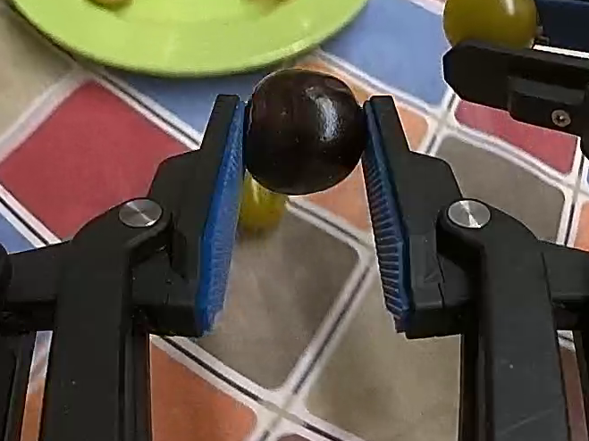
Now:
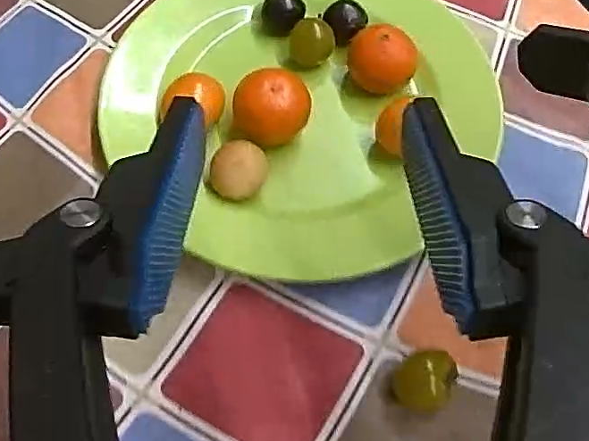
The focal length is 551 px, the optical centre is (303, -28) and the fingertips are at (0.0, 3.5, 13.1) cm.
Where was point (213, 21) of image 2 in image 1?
out of view
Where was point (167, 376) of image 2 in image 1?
[4, 155]
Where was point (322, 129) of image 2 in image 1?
out of view
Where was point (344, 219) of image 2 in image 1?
[205, 31]
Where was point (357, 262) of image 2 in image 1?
[204, 61]
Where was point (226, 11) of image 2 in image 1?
out of view
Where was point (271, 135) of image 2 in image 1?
out of view
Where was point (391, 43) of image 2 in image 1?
out of view
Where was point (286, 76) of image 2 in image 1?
out of view
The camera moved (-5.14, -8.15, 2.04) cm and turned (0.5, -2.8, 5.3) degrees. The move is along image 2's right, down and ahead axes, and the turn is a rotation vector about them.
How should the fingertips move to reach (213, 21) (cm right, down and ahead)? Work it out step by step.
Same point in image 1: out of view, so can't triangulate
Depth by eye ≈ 33.7 cm
Right of the camera = (x − centre x) × depth / focal length = (213 − 303) × 33.7 / 551 = -5.5 cm
Down from the camera = (y − centre y) × depth / focal length = (21 − (-28)) × 33.7 / 551 = 3.0 cm
Offset = (right, down, depth) − fingertips = (-5.5, 3.0, 33.7) − (0.0, 3.5, 13.1) = (-5.5, -0.5, 20.6) cm
Would the fingertips close on that exact spot? no
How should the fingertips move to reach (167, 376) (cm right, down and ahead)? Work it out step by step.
Same point in image 1: (4, 155)
Lens distortion: too large to triangulate
Depth by eye ≈ 18.4 cm
Right of the camera ≈ -5.8 cm
Down from the camera ≈ 17.3 cm
Offset = (right, down, depth) − fingertips = (-5.8, 17.3, 18.4) − (0.0, 3.5, 13.1) = (-5.8, 13.8, 5.3) cm
Would the fingertips close on that exact spot? no
